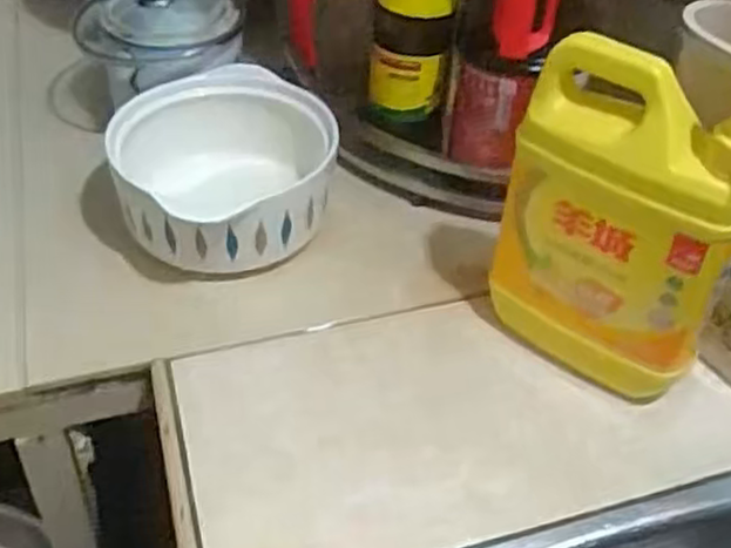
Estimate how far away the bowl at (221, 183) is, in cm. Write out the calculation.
Edge pixels: (105, 154), (338, 154)
True size ≈ 18.7 cm
Size in the image = 338 - 105 = 233 px
Focal length ≈ 850 px
Distance from the camera = focal length · true size / size in the image = 850 · 18.7 / 233 = 68.2 cm
